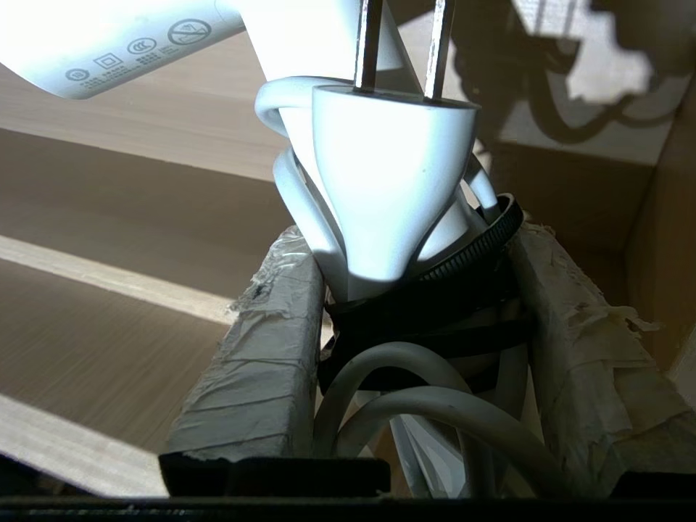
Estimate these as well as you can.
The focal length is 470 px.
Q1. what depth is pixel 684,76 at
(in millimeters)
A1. about 210mm

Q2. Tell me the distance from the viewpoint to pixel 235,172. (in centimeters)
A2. about 34cm

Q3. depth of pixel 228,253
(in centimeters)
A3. about 27cm

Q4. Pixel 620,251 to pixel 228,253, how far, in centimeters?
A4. about 23cm

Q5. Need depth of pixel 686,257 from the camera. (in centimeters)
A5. about 17cm

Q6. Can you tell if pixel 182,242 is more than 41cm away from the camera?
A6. no

